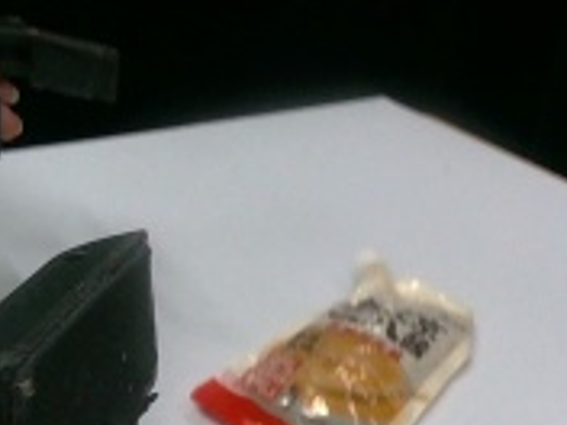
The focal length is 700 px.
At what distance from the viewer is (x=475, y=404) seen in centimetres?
35.3

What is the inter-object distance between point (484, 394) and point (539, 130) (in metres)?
1.45

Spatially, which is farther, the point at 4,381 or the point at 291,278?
the point at 291,278

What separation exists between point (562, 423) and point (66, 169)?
422 millimetres

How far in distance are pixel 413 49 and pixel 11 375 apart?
152.9 cm

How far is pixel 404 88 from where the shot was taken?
1542mm

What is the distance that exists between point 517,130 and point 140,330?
1.74m

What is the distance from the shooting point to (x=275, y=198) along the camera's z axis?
559mm

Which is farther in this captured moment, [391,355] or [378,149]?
[378,149]

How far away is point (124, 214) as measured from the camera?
1.706 feet

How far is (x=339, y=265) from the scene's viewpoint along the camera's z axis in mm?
471

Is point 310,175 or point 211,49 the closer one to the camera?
point 310,175

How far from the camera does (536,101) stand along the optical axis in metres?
1.65

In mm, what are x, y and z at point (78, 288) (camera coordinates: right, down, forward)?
(-23, 9, 82)

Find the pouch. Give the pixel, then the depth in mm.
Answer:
[346,381], 340 mm

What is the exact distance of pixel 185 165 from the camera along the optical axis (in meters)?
0.60

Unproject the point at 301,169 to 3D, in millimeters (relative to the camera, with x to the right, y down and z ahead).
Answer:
(18, -37, 615)

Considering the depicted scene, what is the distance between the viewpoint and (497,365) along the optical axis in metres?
0.38
